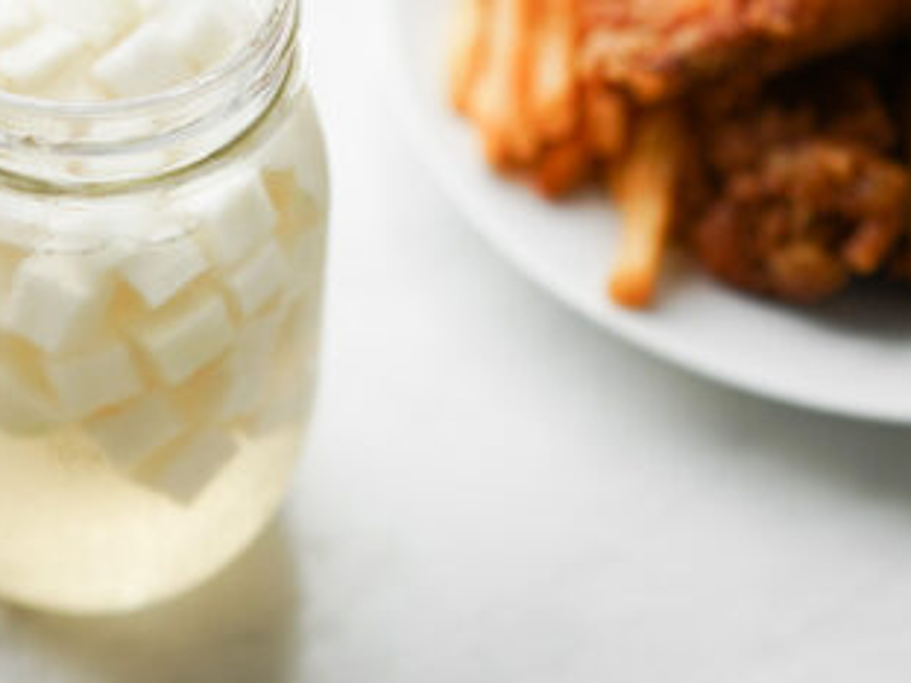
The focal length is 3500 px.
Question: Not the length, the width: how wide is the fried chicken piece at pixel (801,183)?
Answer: 4.6cm

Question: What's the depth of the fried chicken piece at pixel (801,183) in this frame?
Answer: 65.5cm

